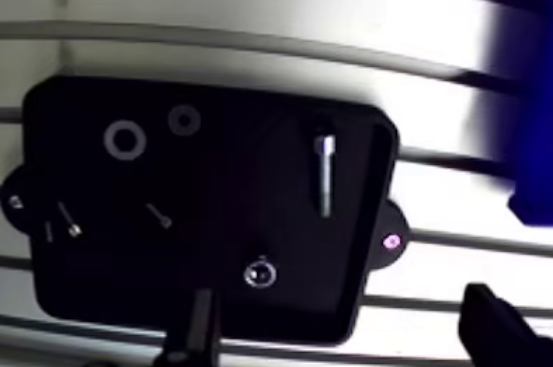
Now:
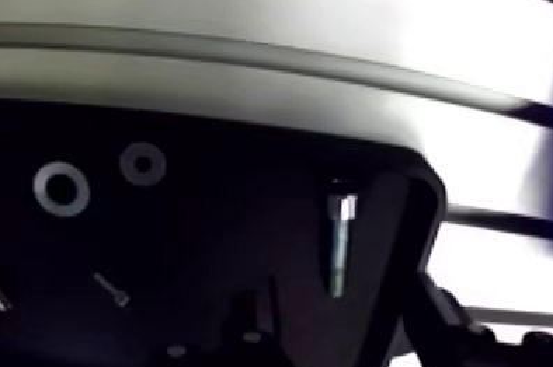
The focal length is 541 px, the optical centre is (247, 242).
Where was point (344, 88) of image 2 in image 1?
[324, 65]
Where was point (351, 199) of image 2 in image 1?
[331, 138]
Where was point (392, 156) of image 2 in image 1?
[360, 110]
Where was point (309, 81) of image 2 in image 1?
[300, 61]
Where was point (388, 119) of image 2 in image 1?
[357, 86]
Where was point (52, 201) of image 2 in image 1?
[117, 149]
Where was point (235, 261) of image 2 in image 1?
[251, 191]
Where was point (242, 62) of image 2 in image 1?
[253, 48]
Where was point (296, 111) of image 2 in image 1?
[292, 81]
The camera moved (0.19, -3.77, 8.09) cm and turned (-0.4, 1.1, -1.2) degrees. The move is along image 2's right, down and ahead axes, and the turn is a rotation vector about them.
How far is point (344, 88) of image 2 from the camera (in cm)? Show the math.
Same point in image 1: (324, 65)
Lens distortion: too large to triangulate
Depth ~ 18.8 cm
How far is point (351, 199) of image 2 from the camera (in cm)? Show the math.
Same point in image 1: (331, 138)
Lens distortion: small
Without the rotation = (331, 138) rotated by (0.4, -1.1, 1.2) degrees = (323, 136)
Shift in y = 136 - 199 = -63 px
Pixels from centre = 136 - 242 = -106 px
Depth = (focal length * move down - pixels from centre * move ahead) / shift = (541 * (-3.77) - (-106) * 8.09) / (-63) = (-2039.57 - (-857.54)) / (-63) = -1182.03 / (-63) = 18.8 cm
